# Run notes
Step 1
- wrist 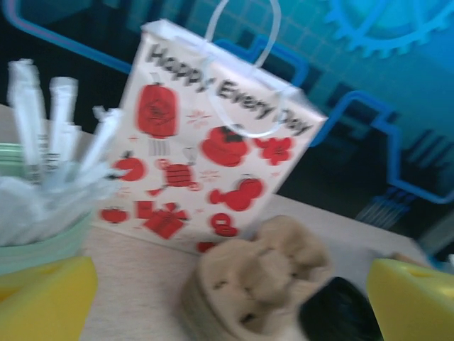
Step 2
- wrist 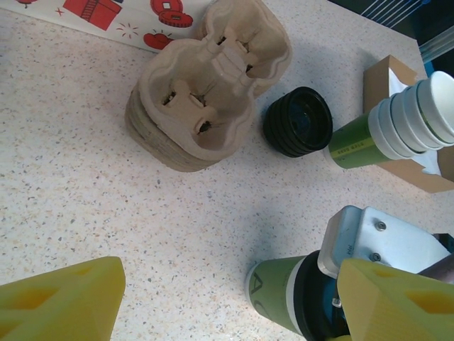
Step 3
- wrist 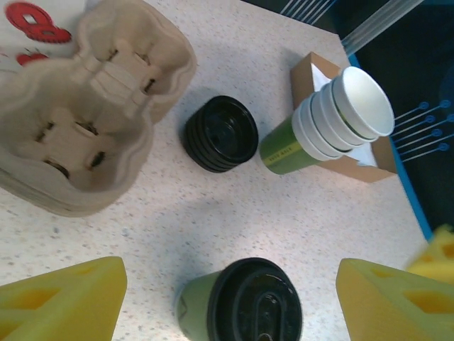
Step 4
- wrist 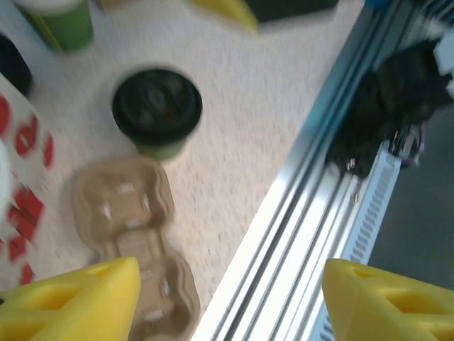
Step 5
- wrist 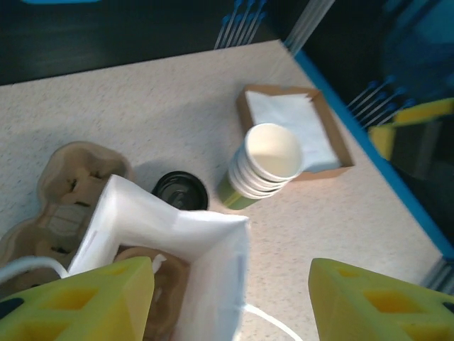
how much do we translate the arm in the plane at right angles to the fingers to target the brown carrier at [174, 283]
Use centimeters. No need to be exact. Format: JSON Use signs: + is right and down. {"right_cm": -8, "down_cm": 25}
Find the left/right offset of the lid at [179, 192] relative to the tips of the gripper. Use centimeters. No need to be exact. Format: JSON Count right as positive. {"right_cm": -8}
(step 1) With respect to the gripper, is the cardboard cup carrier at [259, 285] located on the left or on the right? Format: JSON {"result": "right"}
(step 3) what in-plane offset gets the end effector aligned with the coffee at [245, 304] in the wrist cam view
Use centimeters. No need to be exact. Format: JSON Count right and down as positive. {"right_cm": 1, "down_cm": 11}
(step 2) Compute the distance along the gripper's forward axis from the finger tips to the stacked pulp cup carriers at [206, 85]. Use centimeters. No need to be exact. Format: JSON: {"result_cm": 22}
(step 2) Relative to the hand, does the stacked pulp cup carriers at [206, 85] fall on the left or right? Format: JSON {"result": "left"}
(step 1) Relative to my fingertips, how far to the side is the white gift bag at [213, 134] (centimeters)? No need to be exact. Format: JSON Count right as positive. {"right_cm": -2}
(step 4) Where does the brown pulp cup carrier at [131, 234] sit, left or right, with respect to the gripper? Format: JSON {"result": "left"}
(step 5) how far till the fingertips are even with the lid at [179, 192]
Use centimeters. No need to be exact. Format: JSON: {"result_cm": 31}
